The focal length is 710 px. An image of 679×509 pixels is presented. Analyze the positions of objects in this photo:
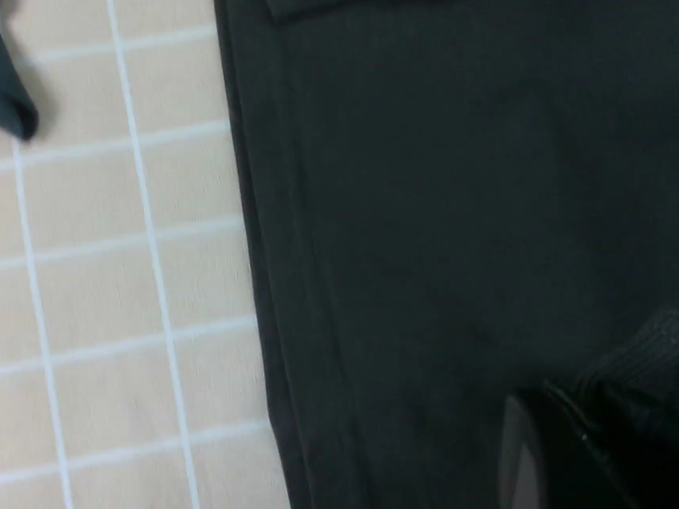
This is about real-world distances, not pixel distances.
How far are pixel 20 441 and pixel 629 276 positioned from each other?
0.246 metres

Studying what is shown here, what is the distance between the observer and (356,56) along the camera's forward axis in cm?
29.5

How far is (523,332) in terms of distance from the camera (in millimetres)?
283

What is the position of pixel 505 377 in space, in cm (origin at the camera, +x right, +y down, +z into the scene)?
(6.4, 4.8, 27.9)

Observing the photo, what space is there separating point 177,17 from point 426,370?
0.177 metres

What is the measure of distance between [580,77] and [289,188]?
4.97 inches

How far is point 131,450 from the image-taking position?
0.272 m

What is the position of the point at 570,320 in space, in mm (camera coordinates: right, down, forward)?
(90, 26, 285)

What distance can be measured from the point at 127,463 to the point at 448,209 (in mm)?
161

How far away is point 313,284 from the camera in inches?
11.11

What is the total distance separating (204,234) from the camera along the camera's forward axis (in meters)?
0.285

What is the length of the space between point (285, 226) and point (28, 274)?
0.104 meters

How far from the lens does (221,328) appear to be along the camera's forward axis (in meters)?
0.280

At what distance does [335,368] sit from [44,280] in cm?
12.0

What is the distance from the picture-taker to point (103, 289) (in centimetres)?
27.9

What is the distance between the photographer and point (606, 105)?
29.7 centimetres

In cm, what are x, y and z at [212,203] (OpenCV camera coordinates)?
(-5.1, -2.1, 28.7)

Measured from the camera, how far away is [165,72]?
11.52 inches
